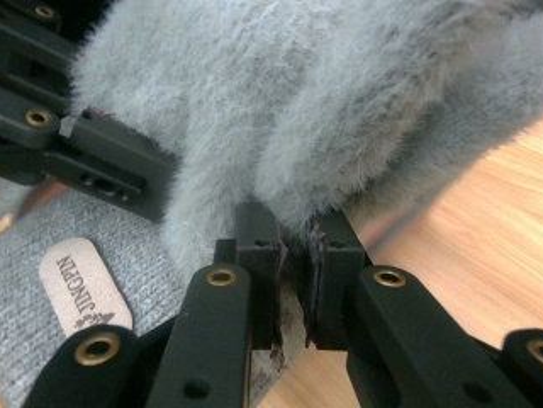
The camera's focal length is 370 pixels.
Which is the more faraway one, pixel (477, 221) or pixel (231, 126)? pixel (477, 221)
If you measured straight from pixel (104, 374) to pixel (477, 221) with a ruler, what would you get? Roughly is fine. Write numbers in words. thirty centimetres
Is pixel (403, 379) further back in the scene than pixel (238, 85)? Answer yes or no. no
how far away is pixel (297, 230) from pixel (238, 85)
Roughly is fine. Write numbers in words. four centimetres
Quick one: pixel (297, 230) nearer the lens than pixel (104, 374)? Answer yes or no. no
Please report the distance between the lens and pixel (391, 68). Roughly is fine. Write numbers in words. seven centimetres
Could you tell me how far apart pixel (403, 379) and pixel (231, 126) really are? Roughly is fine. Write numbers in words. seven centimetres
